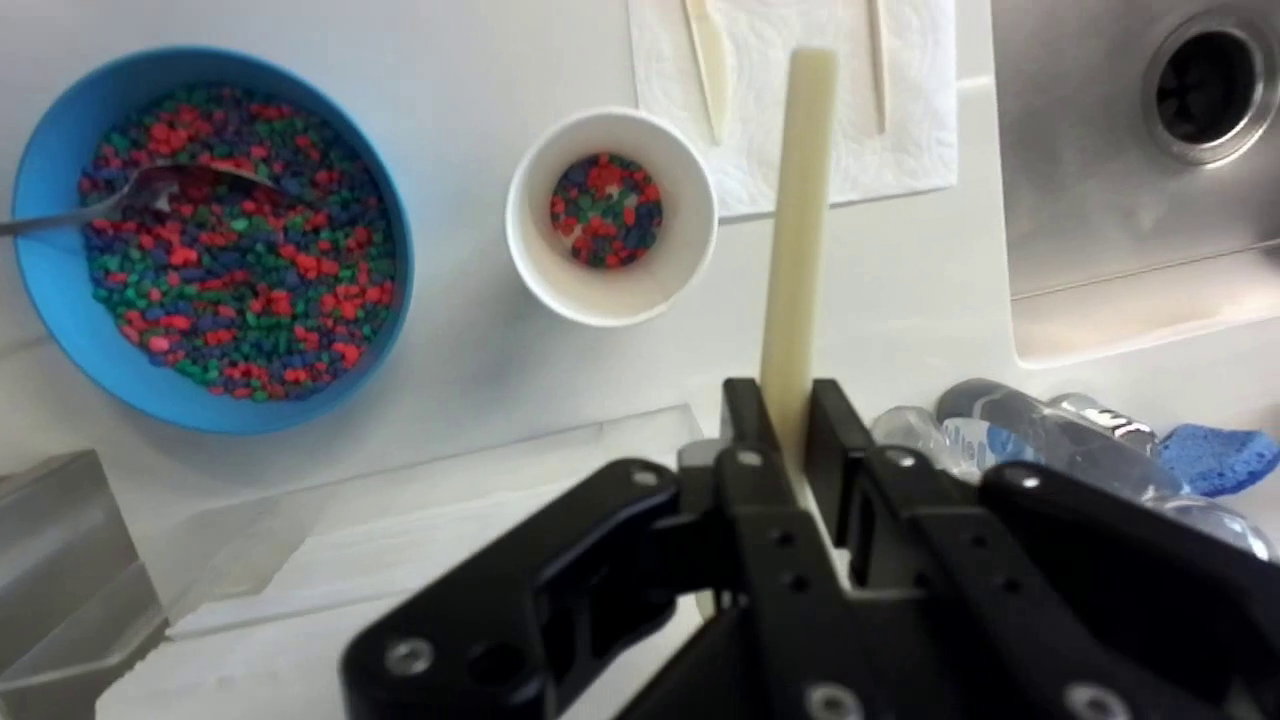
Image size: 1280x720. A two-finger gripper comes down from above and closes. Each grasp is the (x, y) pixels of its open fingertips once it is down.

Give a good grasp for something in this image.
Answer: [[530, 118], [722, 187]]

